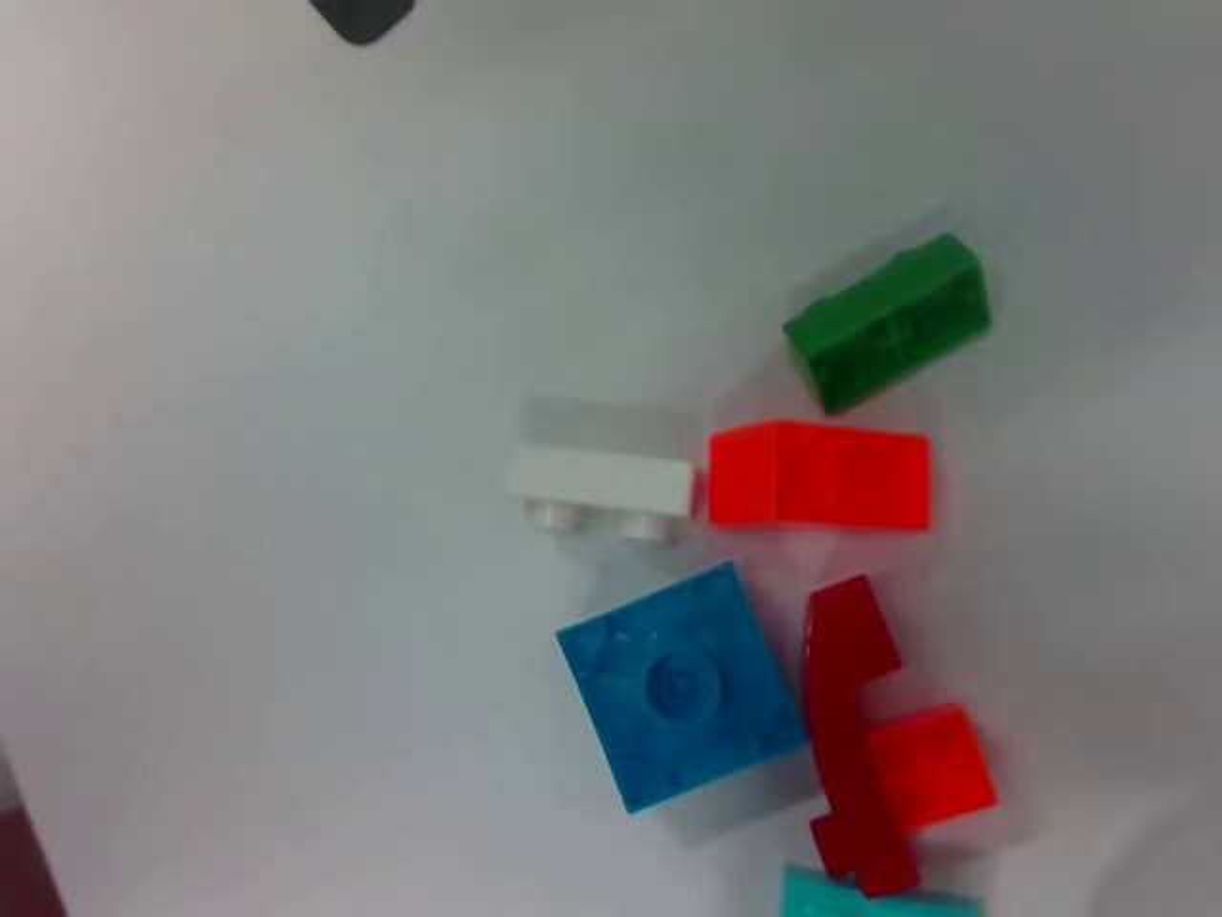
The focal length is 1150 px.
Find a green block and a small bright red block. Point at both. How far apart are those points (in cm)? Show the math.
Green block: at (860, 339), depth ≈ 19.1 cm
Small bright red block: at (927, 755), depth ≈ 18.5 cm
Gap in the image plane ≈ 6.7 cm
Depth gap = 19.1 - 18.5 = 0.6 cm
Total distance = √(gap in the image plane² + depth gap²) = √(6.7² + 0.6²) = 6.7 cm
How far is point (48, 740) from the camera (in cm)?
21.0
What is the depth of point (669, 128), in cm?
21.0
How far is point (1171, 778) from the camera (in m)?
0.19
